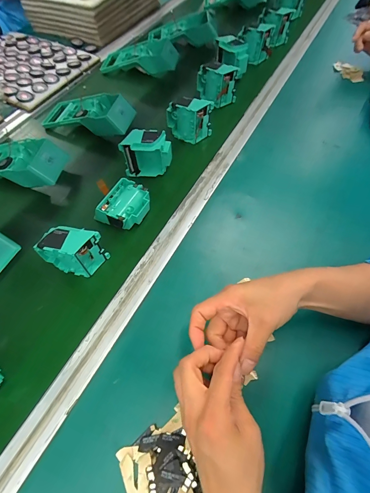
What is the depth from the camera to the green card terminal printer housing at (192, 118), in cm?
51.7
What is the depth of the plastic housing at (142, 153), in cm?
47.3
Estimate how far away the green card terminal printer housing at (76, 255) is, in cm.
37.8
